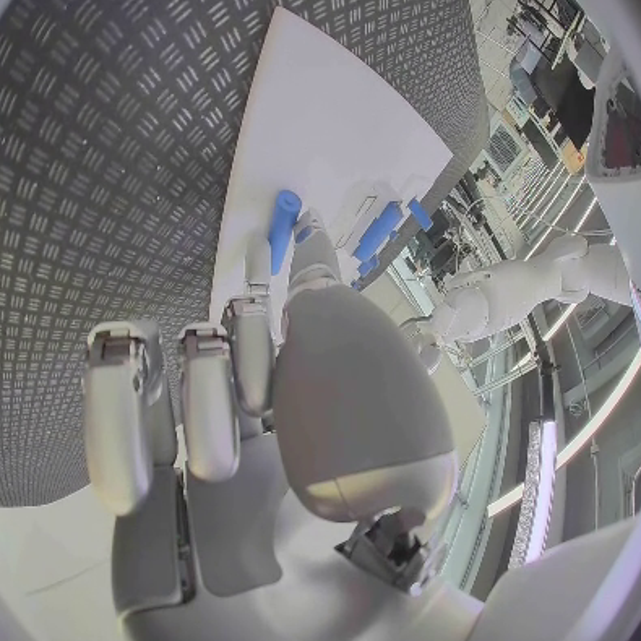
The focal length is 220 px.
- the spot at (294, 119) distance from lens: 84mm
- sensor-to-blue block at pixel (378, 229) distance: 209mm
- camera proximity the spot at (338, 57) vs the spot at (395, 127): the spot at (338, 57)
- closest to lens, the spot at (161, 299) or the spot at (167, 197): the spot at (167, 197)
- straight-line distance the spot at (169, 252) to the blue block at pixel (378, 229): 185mm
